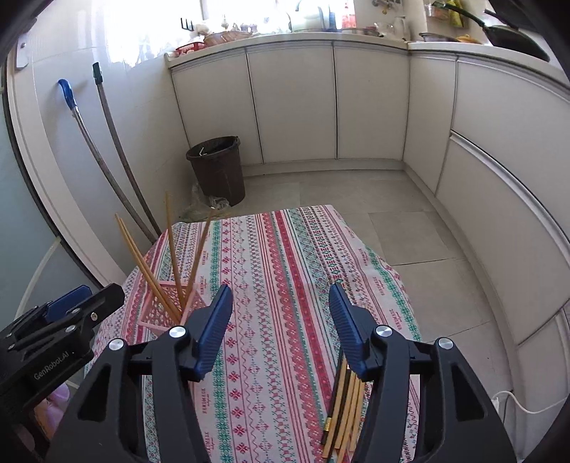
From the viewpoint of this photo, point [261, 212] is 98.7 cm away.
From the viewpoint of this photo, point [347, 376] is 24.5 cm away.
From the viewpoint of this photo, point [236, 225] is 50.2 cm away.
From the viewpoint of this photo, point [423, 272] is 63.9 cm away.
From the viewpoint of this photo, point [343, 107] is 91.4 cm away.
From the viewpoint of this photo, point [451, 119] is 55.8 cm away.
